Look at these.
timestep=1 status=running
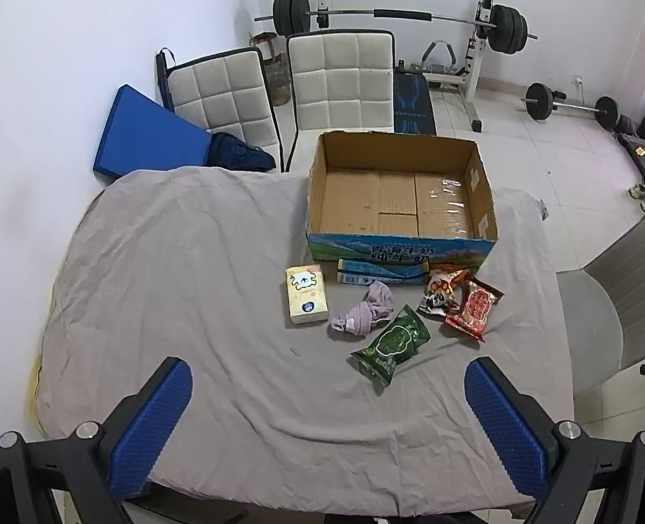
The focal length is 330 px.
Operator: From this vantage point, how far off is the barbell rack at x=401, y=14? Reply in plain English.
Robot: Approximately 139.3 centimetres.
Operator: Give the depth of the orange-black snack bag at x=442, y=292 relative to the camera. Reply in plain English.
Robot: 52.3 centimetres or so.
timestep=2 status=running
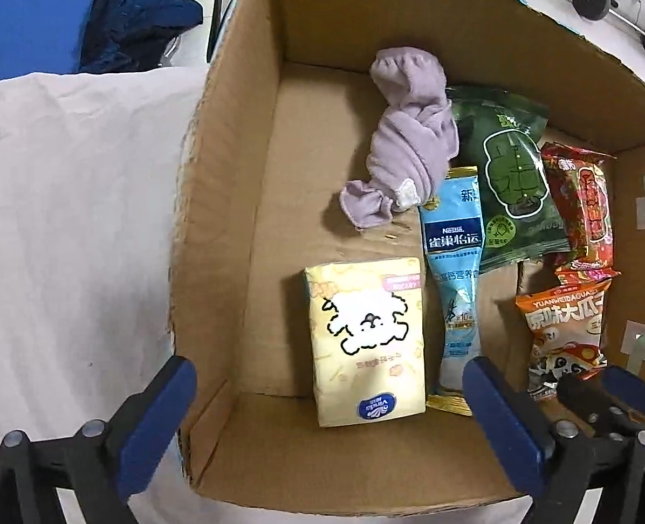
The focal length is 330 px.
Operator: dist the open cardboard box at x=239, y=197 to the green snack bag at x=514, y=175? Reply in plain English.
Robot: Straight line: 16.5 centimetres.
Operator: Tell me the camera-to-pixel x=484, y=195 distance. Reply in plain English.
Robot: Its depth is about 19.4 centimetres.
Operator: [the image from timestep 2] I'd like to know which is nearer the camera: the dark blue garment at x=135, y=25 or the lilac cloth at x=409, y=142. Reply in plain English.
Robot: That would be the lilac cloth.
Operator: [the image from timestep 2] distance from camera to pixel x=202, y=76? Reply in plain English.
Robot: Close to 21.1 centimetres.
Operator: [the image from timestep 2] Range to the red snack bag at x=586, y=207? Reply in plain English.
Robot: I'd say 18.1 centimetres.
